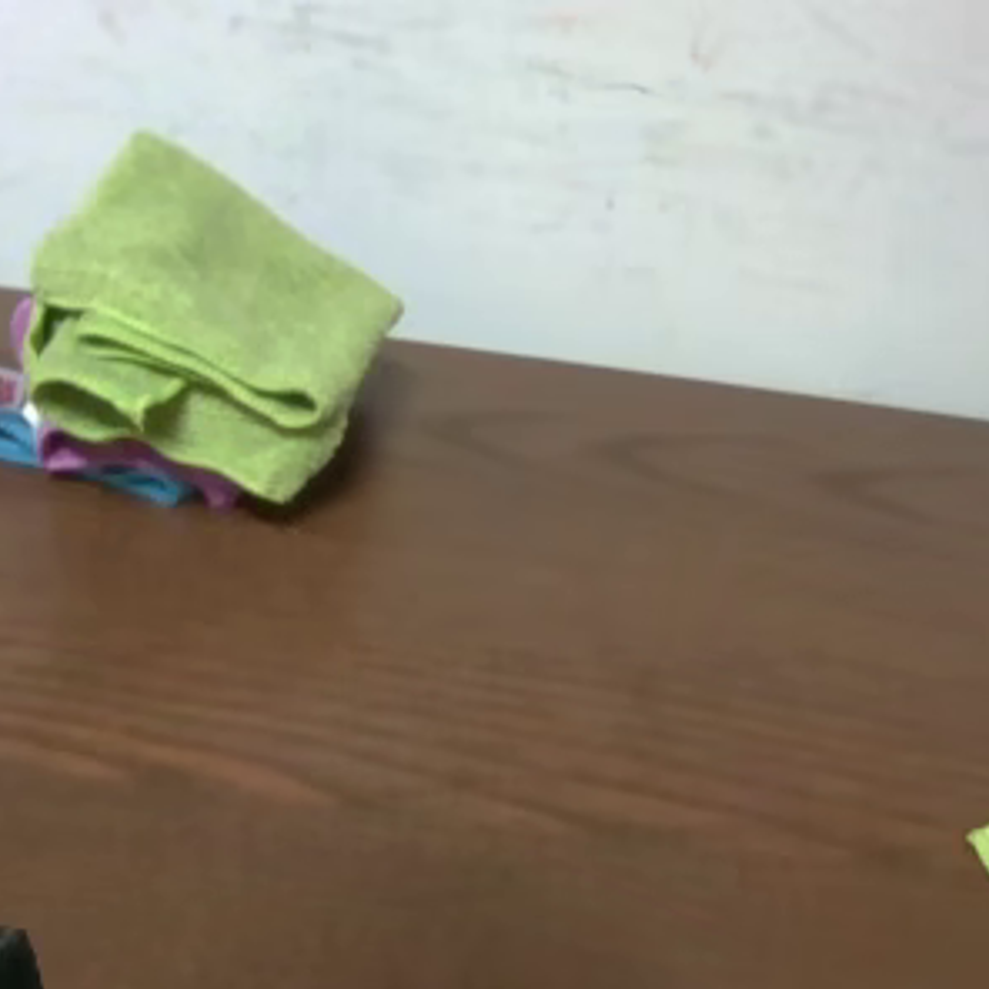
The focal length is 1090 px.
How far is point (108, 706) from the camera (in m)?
0.344
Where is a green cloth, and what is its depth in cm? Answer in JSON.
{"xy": [208, 322], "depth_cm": 41.0}
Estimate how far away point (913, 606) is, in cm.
45.4
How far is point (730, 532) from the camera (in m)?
0.481
